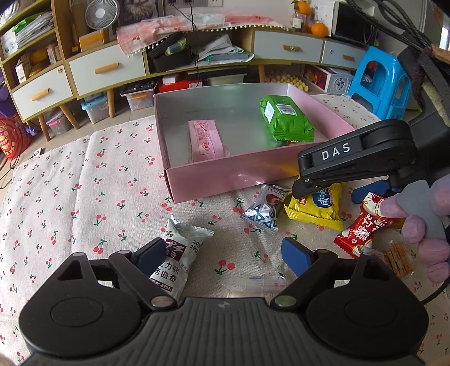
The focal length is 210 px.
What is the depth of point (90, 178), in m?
0.238
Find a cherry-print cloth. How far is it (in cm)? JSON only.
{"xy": [94, 196], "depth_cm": 22.1}
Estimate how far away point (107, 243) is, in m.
0.184
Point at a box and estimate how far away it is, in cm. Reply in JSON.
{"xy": [258, 159], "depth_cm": 19.1}
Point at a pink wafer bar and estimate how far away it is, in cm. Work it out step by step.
Location: (207, 146)
Opposite edges: (190, 141), (220, 139)
Size in the image = sqrt((220 - 190)^2 + (141 - 139)^2) = 30 px
Physical size ≈ 3.5 cm
Depth = focal length * physical size / size in the image = 210 * 3.5 / 30 = 24.5 cm
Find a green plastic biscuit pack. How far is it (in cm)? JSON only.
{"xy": [288, 124], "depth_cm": 24.7}
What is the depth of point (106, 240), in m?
0.186
